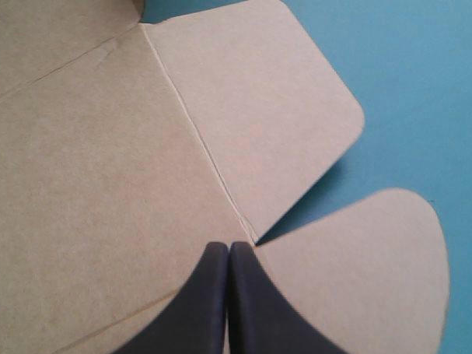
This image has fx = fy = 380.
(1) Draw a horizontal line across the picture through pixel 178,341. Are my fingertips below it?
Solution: No.
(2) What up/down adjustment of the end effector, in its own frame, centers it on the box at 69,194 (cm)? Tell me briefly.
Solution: Move 3.0 centimetres down.
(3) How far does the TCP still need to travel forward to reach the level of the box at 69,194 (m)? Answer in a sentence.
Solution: Counting only the direction the gripper points, the box at 69,194 is ahead of the jaw tips by 0.122 metres.
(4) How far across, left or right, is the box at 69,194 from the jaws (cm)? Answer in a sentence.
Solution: The left/right displacement of the box at 69,194 relative to the tool tip is 10.1 centimetres left.
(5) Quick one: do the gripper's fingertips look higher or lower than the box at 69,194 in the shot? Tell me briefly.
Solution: The gripper's fingertips are lower in the shot.
